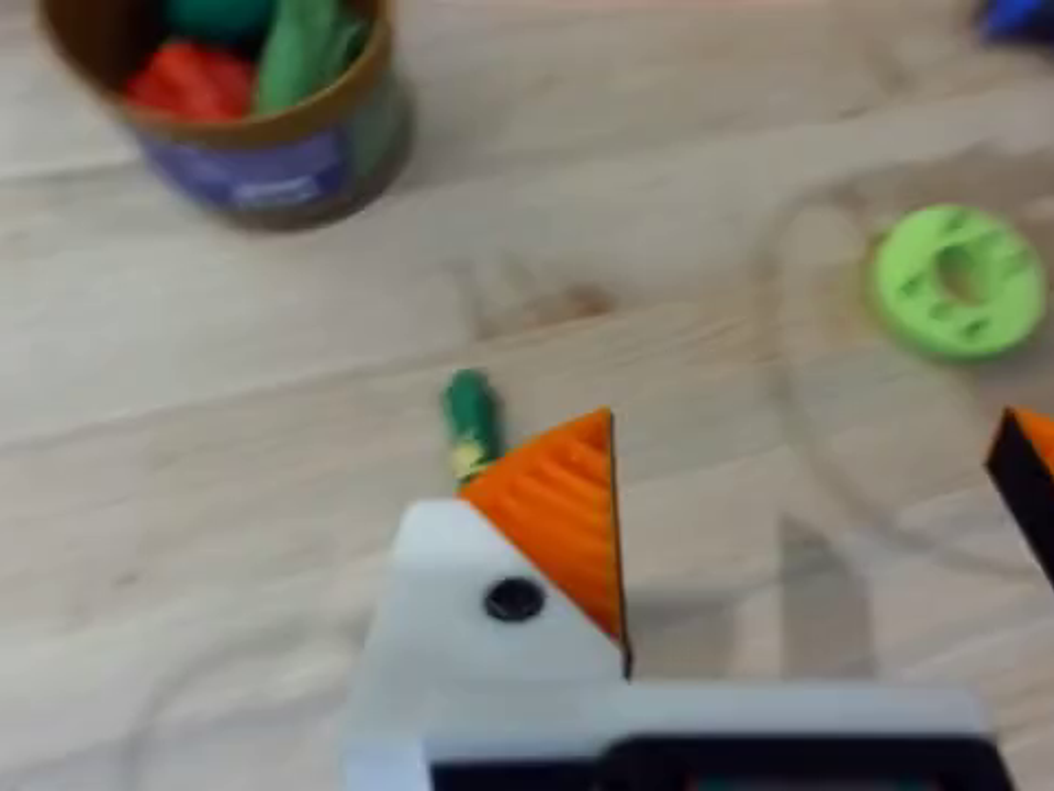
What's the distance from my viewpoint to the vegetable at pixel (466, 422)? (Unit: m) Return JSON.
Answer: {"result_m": 0.364}
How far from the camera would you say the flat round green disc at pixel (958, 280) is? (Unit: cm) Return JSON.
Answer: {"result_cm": 44.4}
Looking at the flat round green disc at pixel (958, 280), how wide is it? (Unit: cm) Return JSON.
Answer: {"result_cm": 9.6}
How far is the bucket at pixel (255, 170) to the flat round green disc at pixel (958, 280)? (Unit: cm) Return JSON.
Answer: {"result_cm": 36.0}
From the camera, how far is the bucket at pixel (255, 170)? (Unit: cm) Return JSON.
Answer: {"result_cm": 34.4}
